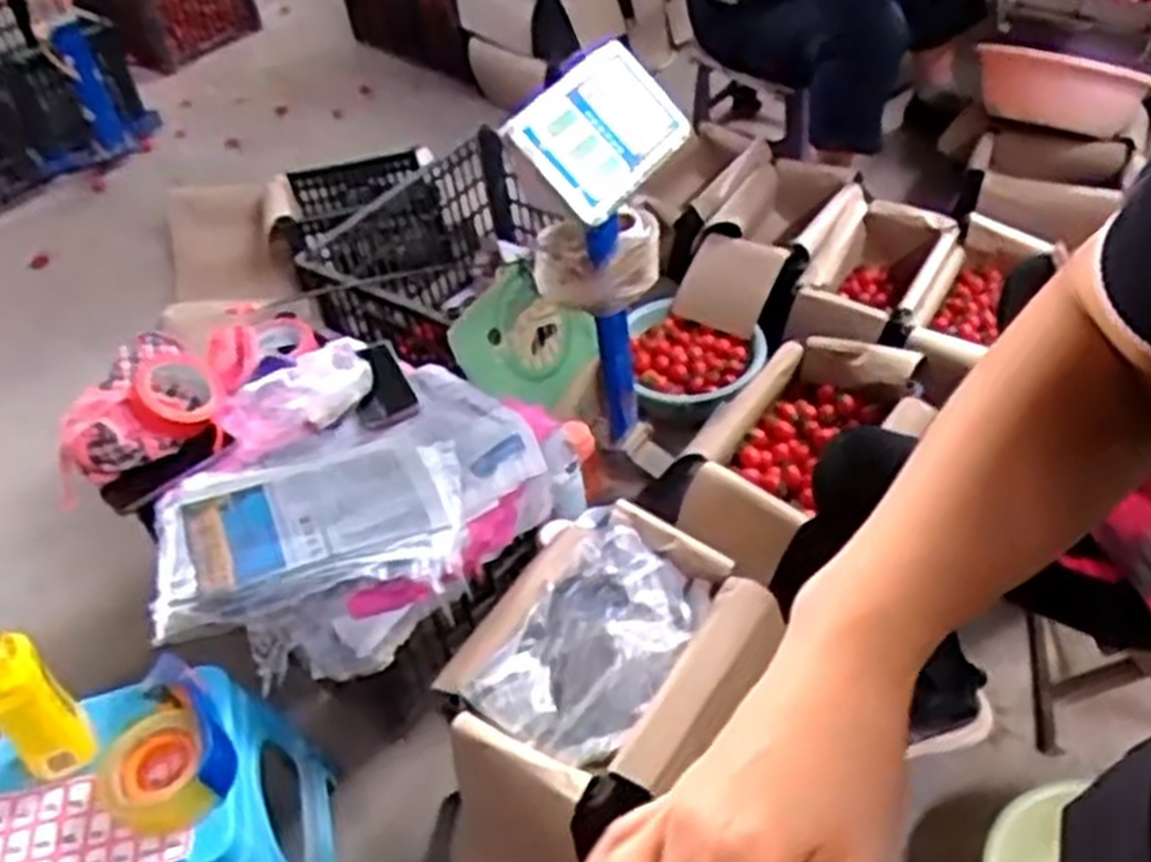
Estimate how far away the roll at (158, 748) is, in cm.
100.7
